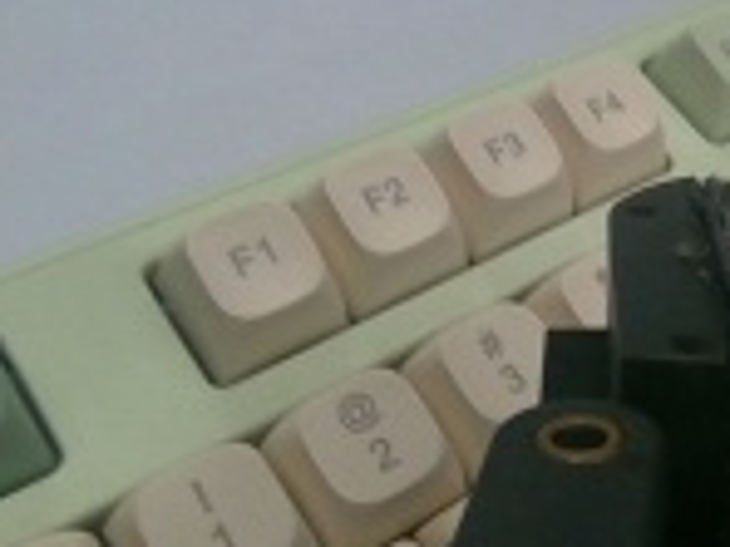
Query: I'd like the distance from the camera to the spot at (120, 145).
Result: Roughly 19.7 cm
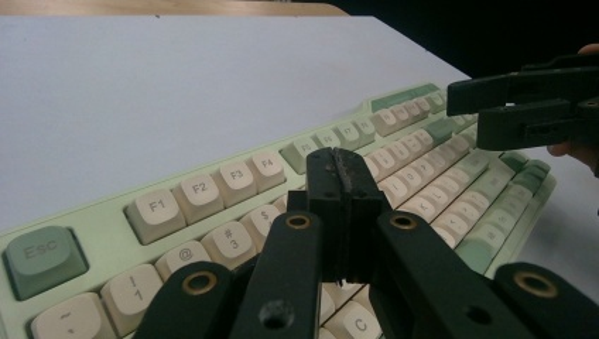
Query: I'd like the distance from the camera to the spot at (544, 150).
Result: Roughly 37.0 cm
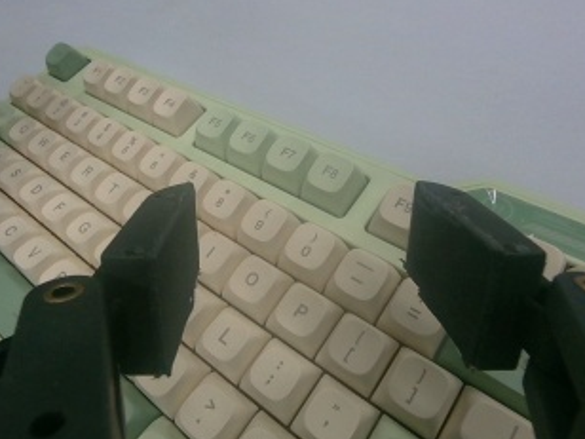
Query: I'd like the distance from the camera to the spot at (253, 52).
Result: Roughly 26.5 cm
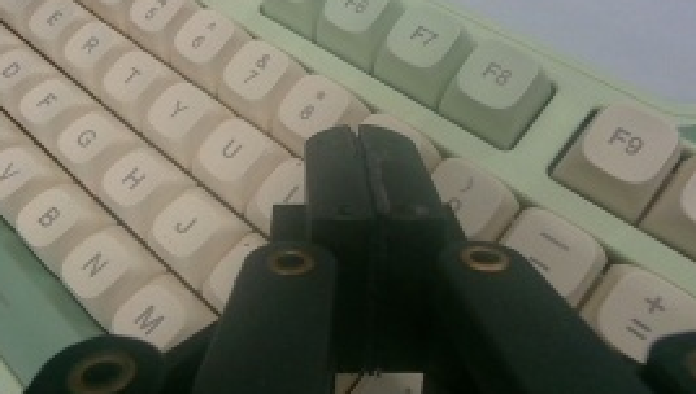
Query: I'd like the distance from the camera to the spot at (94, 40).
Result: Roughly 14.7 cm
